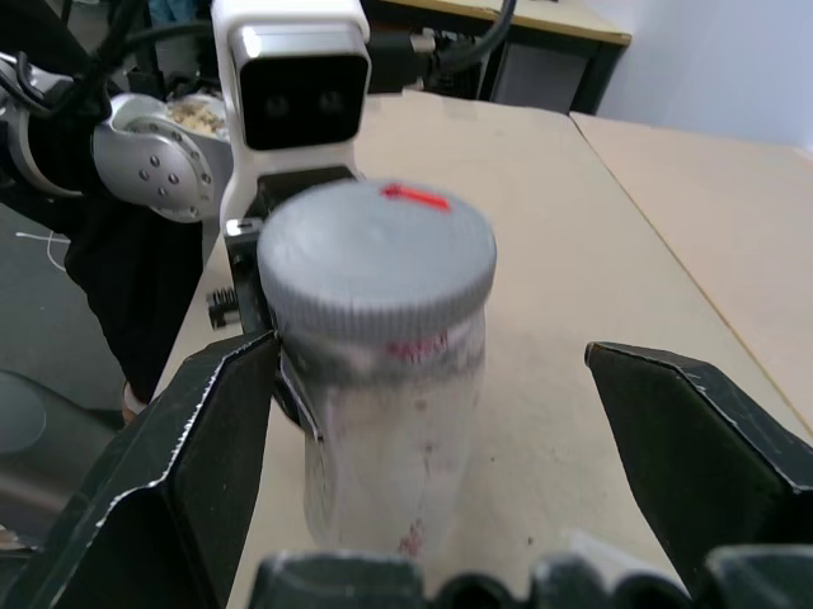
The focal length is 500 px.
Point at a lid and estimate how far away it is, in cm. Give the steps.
Position in the image: (365, 260)
Edges: (258, 257), (494, 264)
Span in pixels = sqrt((494 - 258)^2 + (264 - 257)^2) = 236 px
Real span ≈ 4.8 cm
Distance from the camera = focal length * real span / span in pixels = 500 * 4.8 / 236 = 10.2 cm
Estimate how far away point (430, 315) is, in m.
0.094
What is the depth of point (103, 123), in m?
0.247
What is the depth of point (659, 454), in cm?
7.8
